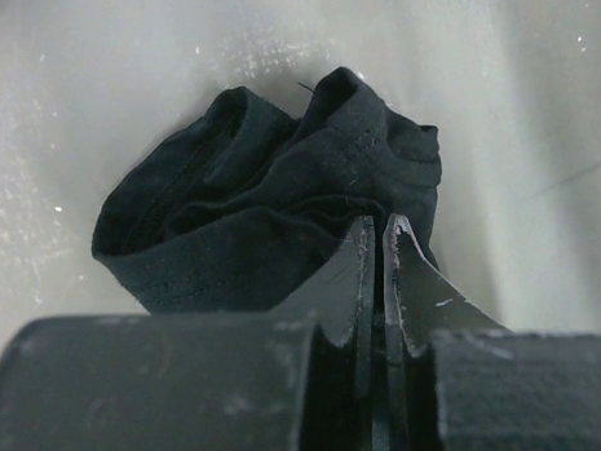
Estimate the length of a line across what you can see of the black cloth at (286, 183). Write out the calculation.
Actual span ~ 10.8 cm
Edges: (96, 258), (433, 127)
Span in pixels = sqrt((433 - 96)**2 + (258 - 127)**2) = 362 px
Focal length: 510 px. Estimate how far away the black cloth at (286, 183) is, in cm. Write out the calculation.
Distance from the camera = focal length * actual span / span in pixels = 510 * 10.8 / 362 = 15.2 cm
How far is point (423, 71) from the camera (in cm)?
18.9
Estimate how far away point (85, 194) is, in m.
0.142
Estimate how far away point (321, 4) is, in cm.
16.7
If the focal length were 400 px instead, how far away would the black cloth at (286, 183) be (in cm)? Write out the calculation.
Distance from the camera = focal length * actual span / span in pixels = 400 * 10.8 / 362 = 11.9 cm
